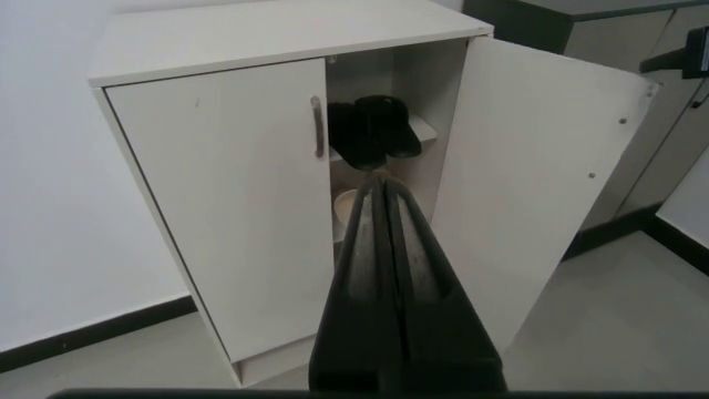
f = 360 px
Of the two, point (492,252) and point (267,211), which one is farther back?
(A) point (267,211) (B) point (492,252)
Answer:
B
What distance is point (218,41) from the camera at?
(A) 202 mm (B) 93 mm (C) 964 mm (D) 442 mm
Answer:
D
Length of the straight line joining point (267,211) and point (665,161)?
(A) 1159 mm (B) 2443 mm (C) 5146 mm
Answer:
A
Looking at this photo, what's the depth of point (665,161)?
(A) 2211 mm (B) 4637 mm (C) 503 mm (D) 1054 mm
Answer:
D
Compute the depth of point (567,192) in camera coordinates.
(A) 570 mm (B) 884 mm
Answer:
A
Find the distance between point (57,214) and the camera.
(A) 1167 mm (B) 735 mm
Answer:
B
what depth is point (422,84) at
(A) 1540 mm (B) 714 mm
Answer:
B
